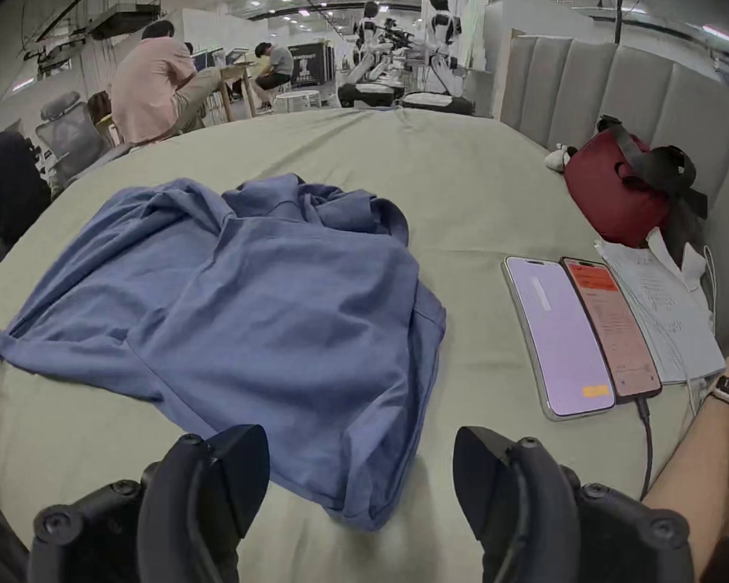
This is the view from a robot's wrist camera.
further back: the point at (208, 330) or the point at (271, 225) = the point at (271, 225)
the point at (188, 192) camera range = 0.27 m
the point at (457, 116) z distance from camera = 0.74 m
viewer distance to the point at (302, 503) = 0.11 m
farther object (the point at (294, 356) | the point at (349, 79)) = the point at (349, 79)
